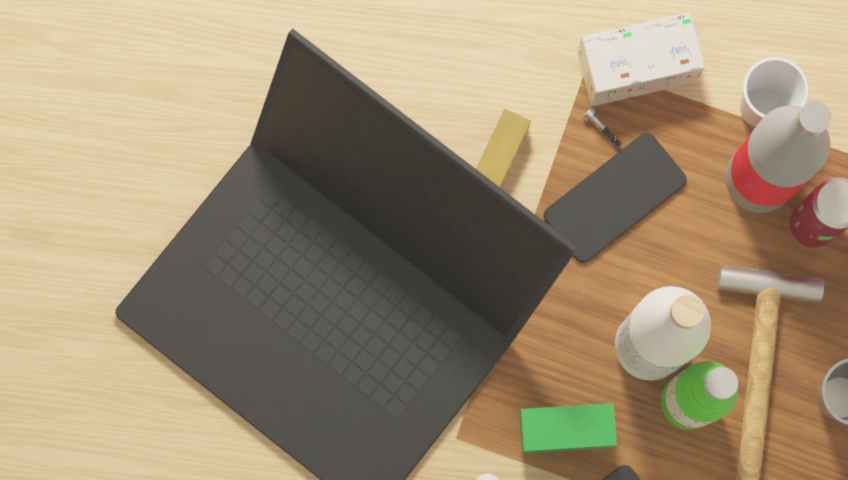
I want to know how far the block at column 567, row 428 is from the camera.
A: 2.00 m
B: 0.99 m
A
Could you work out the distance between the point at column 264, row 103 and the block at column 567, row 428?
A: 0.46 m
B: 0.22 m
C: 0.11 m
A
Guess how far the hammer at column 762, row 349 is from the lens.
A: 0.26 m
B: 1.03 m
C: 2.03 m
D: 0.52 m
C
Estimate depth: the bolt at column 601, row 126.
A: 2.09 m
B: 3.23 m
A
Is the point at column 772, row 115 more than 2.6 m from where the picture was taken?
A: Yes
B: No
B
